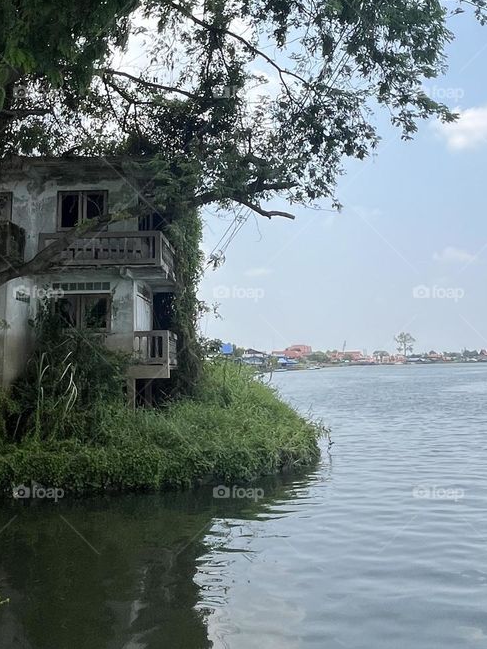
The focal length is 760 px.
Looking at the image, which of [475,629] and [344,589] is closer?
[475,629]

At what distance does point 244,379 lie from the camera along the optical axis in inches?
875

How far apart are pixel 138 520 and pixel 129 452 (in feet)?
7.93

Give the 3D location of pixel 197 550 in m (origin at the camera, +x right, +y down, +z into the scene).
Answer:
(-0.57, 2.70, 9.64)

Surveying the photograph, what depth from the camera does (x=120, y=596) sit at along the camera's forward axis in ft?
25.7

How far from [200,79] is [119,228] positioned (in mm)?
4332

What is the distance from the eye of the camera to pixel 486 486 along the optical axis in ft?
43.2

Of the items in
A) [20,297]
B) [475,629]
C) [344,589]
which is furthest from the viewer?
[20,297]

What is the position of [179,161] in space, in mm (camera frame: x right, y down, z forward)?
(-1179, -2998, 13668)

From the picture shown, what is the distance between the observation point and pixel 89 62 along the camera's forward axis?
15.7 feet

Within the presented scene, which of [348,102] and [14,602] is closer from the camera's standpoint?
[14,602]

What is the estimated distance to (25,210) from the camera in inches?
677

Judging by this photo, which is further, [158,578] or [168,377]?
[168,377]

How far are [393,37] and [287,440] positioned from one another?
8.35 metres

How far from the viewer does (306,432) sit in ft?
58.2

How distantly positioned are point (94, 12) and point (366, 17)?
801 centimetres

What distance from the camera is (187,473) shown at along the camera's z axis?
14.2 metres

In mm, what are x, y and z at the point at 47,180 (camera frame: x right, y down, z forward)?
(-4525, -3331, 17147)

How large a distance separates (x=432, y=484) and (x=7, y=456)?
23.6 ft

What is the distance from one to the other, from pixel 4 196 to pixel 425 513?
10.2 metres

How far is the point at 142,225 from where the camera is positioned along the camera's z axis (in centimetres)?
1844

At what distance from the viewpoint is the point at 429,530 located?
9.93 m

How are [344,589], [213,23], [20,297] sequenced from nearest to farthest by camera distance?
[344,589] → [213,23] → [20,297]
